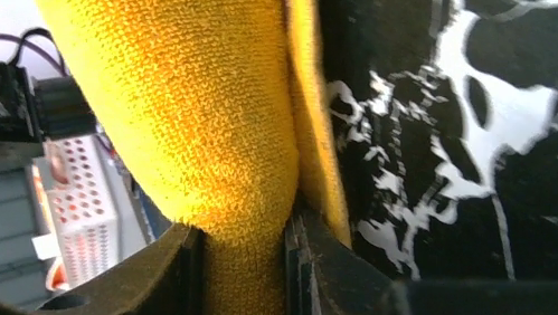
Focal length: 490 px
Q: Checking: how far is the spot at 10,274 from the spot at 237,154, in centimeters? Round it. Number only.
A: 274
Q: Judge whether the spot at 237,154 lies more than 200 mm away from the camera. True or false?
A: False
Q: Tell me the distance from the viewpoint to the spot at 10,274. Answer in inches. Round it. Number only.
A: 96
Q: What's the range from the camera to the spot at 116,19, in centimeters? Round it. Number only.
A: 10
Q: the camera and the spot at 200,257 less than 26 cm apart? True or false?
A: True
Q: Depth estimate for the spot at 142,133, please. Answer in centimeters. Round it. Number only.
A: 11
